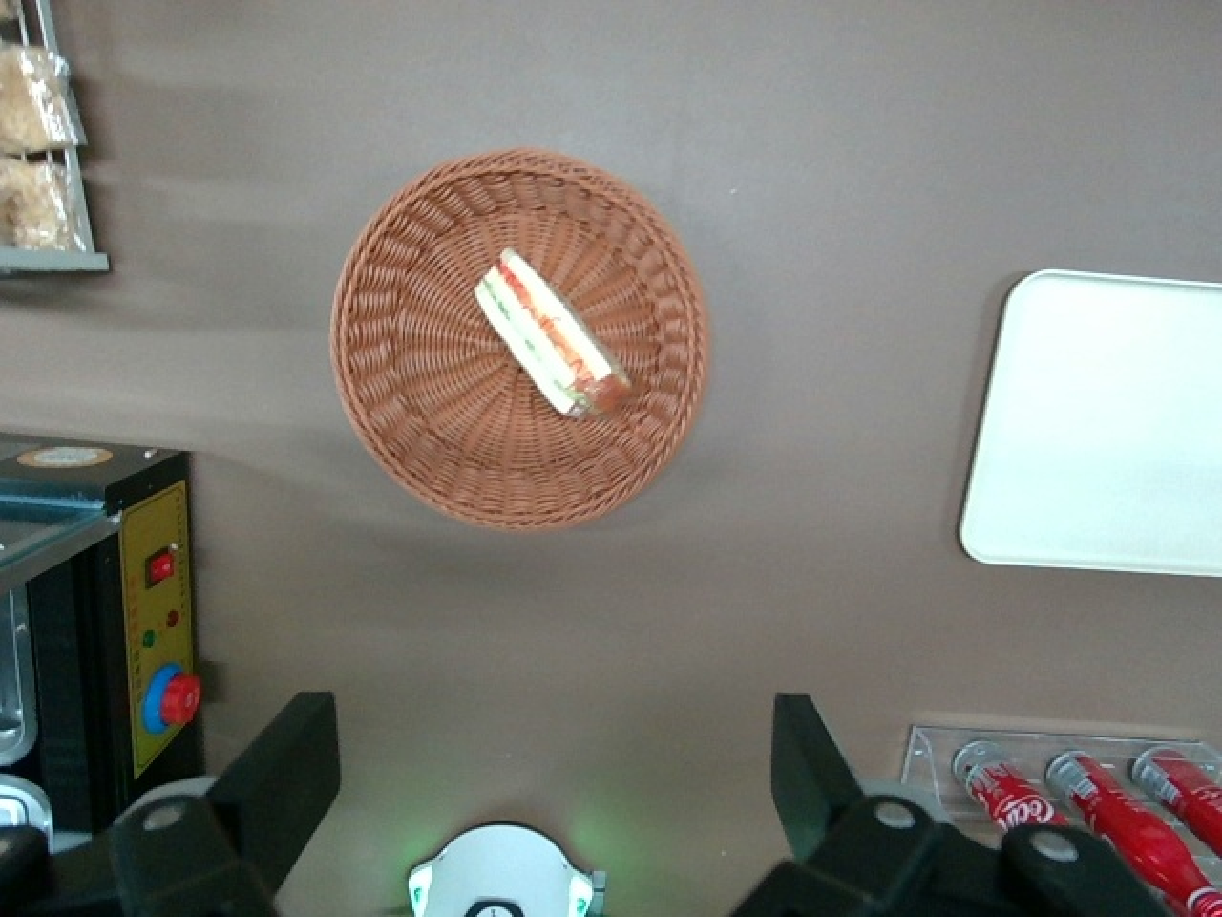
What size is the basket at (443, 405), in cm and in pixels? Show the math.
Physical size ≈ 29.2 cm
Edge pixels: (519, 149), (519, 528)
Size in pixels = 528 - 149 = 379 px
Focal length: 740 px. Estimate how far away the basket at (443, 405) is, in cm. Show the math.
Depth = focal length × physical size / size in pixels = 740 × 29.2 / 379 = 57.0 cm
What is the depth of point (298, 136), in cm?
58.3
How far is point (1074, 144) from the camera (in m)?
0.606
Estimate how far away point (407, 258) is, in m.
0.591
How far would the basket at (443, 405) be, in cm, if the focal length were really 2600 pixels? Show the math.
Depth = focal length × physical size / size in pixels = 2600 × 29.2 / 379 = 200.3 cm
